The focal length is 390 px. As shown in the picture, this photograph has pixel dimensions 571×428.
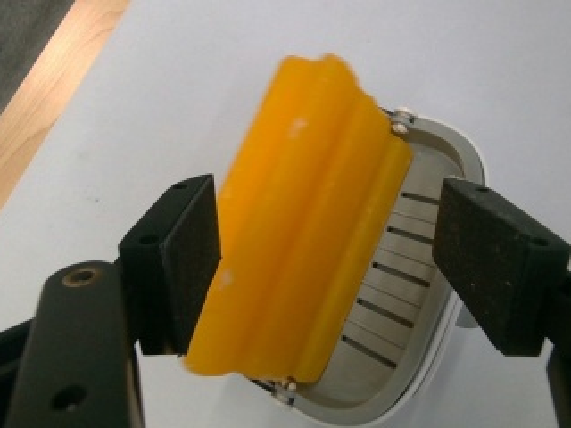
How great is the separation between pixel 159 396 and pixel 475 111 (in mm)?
227

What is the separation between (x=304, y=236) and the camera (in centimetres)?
14.8

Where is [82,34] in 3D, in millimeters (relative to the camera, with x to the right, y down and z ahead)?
(-144, -128, 281)

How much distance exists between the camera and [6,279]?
234 mm

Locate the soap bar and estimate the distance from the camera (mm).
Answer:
(307,223), 148 mm

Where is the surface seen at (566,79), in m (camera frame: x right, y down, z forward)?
(0.150, -0.072, 0.199)

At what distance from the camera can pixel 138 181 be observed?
23.4 cm

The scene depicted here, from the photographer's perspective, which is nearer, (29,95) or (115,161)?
(115,161)

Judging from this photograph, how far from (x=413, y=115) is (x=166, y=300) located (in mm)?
128

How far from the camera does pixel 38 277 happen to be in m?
0.23

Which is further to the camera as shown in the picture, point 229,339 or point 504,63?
point 504,63

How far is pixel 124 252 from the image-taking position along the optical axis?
74mm

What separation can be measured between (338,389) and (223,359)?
0.05m

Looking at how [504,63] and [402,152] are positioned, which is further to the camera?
[504,63]

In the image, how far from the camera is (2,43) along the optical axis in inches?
43.92

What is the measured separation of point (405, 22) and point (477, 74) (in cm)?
5.2

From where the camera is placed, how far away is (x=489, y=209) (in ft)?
0.28

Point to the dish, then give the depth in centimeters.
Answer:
(409, 304), 15.1 centimeters

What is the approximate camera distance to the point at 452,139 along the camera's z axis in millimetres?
149
